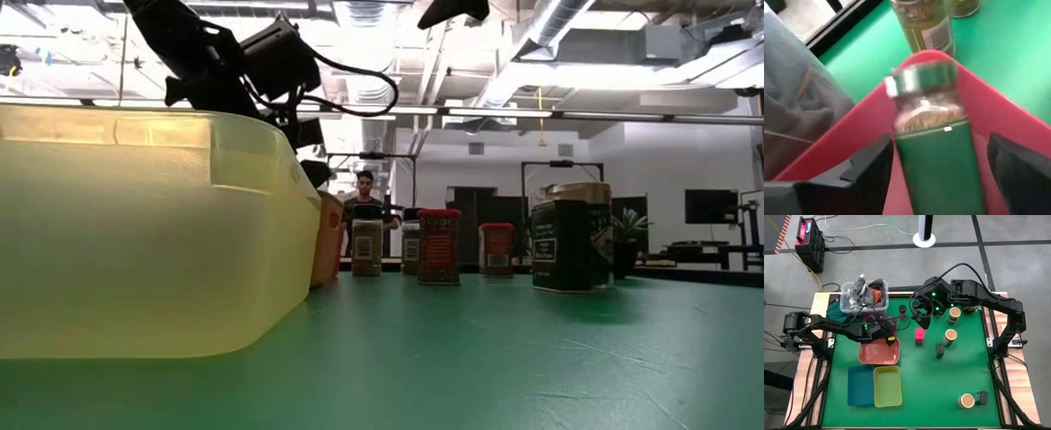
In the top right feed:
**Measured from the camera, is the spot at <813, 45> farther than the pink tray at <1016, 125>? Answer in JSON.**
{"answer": true}

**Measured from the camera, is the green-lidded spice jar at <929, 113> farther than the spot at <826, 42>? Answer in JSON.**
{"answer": false}

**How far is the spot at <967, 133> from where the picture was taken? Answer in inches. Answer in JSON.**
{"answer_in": 3.9}

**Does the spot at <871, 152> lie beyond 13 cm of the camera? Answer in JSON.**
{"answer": false}

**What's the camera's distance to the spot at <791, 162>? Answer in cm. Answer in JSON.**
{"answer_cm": 13.9}

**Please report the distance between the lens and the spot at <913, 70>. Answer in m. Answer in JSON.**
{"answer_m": 0.098}

